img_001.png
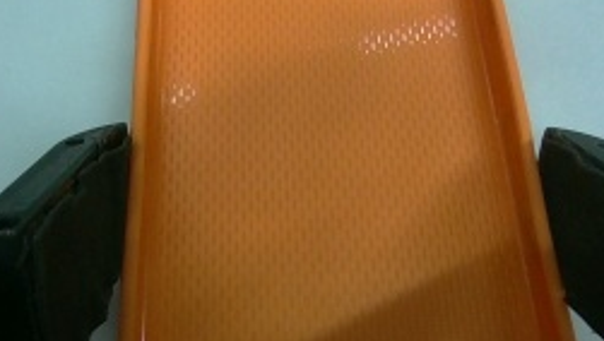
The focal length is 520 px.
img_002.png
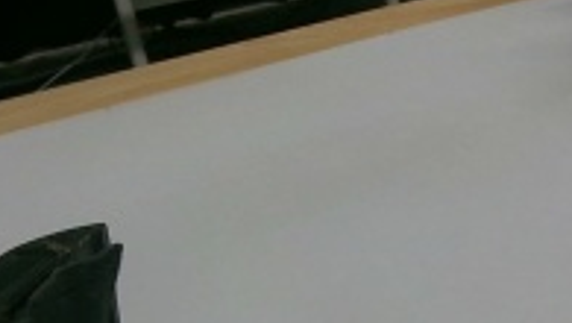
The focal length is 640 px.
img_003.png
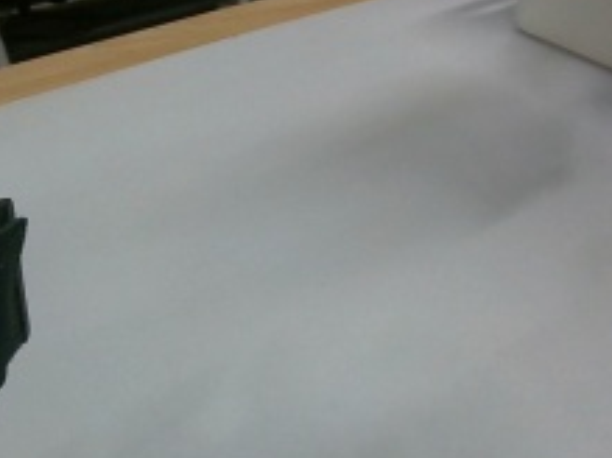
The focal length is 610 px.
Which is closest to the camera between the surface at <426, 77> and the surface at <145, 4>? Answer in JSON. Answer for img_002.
{"value": "surface at <426, 77>"}
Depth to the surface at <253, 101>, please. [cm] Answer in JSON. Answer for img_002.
{"value_cm": 38.9}
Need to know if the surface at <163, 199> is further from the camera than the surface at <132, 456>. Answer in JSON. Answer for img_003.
{"value": true}
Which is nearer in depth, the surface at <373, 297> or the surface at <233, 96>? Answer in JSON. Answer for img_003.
{"value": "surface at <373, 297>"}
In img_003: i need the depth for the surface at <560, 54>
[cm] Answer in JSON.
{"value_cm": 42.4}
